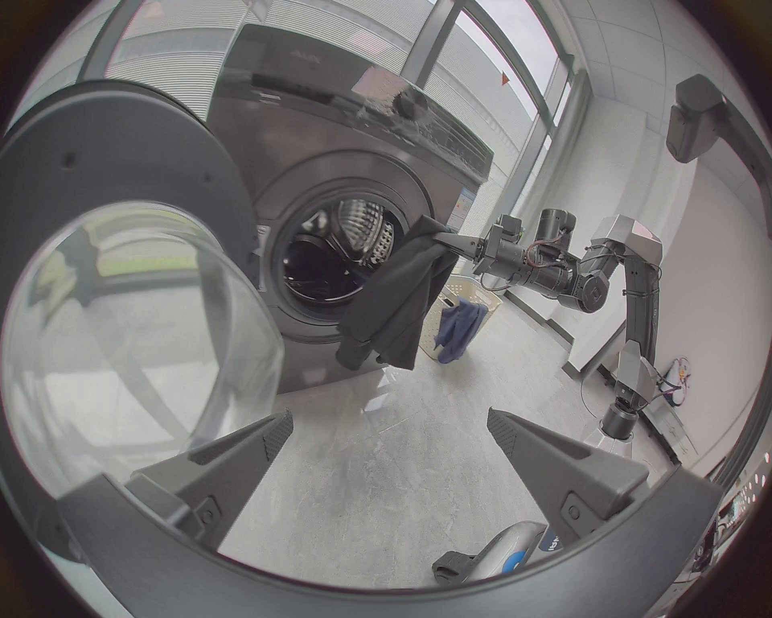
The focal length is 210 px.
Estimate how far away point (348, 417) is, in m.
0.625
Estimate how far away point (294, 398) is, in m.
0.613
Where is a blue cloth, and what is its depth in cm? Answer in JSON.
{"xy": [459, 325], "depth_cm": 82.1}
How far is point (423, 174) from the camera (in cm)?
37.5
